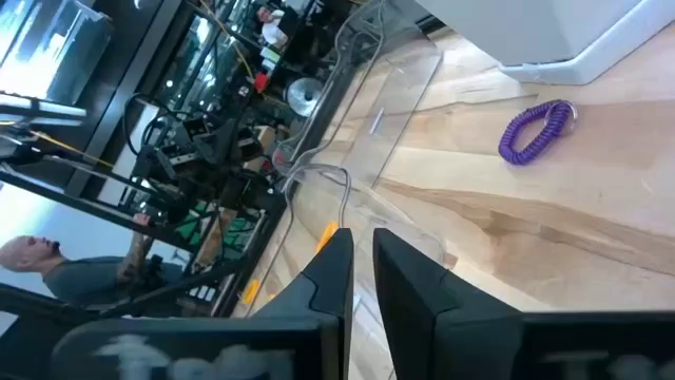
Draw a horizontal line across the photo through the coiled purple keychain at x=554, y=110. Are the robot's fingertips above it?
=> no
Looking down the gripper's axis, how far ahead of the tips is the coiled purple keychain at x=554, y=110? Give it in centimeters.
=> 15.2 centimeters
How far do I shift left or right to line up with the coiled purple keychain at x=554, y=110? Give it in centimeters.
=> 14.5 centimeters right
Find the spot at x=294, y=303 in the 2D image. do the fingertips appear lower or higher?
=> higher
